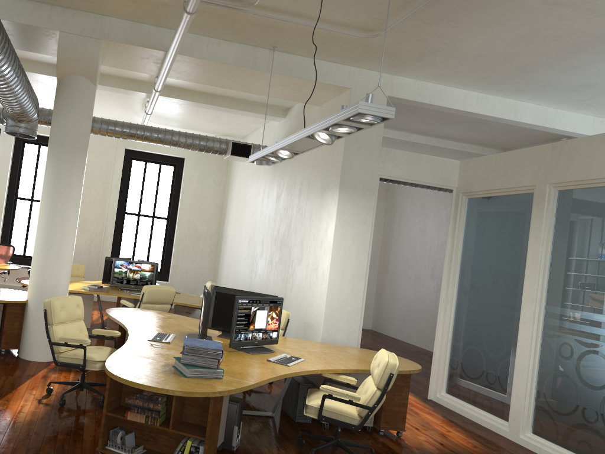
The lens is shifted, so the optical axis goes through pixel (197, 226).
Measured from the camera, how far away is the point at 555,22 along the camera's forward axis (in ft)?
17.4

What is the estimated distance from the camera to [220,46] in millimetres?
6853

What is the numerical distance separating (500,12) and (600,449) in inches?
172

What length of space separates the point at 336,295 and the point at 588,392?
2.86 meters

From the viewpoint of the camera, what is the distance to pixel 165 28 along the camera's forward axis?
672cm

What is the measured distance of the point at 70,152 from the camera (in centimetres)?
677

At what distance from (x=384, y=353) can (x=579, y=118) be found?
588 cm

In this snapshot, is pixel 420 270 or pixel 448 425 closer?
pixel 448 425

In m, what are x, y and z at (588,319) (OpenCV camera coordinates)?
(3.97, 0.94, 5.33)

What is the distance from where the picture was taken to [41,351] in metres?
6.69

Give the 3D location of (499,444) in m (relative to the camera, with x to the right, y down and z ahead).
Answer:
(3.30, 2.38, 5.74)

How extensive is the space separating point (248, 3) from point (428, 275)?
917 cm

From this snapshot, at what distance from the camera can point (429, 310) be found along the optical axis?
484 inches

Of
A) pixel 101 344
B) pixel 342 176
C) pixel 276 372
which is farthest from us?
pixel 101 344

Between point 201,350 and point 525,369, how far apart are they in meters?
4.17

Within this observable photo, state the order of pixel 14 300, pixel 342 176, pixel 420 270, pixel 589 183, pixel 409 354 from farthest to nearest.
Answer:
pixel 420 270
pixel 409 354
pixel 342 176
pixel 14 300
pixel 589 183

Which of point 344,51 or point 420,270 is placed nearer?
point 344,51

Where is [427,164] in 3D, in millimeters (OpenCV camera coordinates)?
(3239, -879, 7391)

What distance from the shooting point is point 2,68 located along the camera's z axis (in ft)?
19.1

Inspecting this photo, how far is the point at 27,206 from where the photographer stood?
19.3 m

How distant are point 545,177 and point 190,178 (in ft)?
29.1

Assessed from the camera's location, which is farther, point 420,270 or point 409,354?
point 420,270

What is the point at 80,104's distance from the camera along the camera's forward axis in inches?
268
